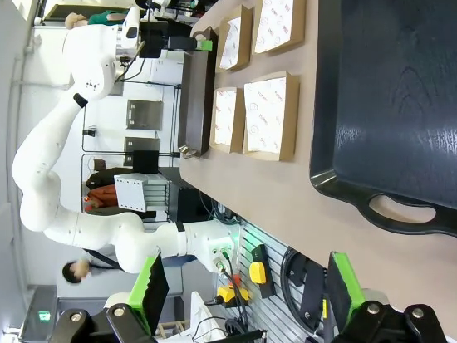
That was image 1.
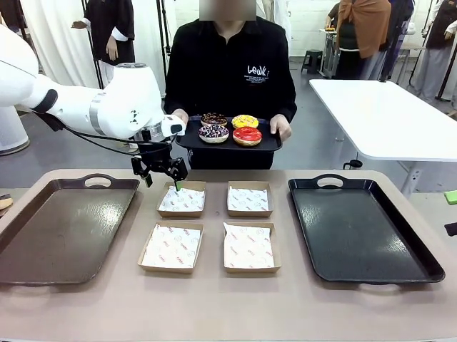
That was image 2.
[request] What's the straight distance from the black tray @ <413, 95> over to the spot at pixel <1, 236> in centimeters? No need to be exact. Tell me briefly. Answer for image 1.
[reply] Close to 418 cm.
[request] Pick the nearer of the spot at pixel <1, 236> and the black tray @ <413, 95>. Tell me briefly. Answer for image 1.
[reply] The black tray @ <413, 95>, by the look of it.
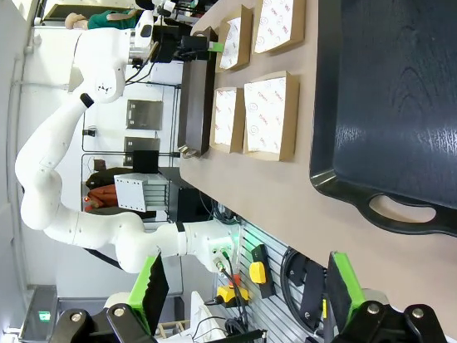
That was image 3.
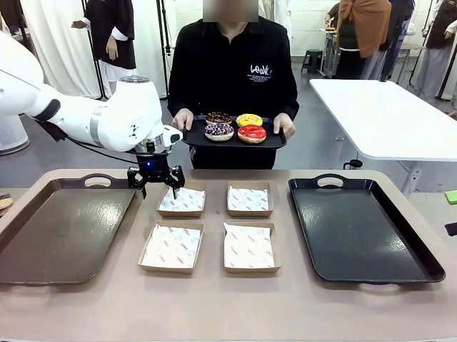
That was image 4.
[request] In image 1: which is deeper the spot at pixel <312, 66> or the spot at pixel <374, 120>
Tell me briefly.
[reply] It's the spot at pixel <312, 66>.
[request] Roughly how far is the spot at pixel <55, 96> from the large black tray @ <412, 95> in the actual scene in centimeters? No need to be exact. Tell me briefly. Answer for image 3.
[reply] It comes to 436 cm.
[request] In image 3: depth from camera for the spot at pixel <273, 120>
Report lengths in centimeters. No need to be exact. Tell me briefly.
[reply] It's 52 cm away.
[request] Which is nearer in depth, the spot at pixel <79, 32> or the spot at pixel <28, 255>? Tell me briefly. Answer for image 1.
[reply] The spot at pixel <79, 32> is closer to the camera.
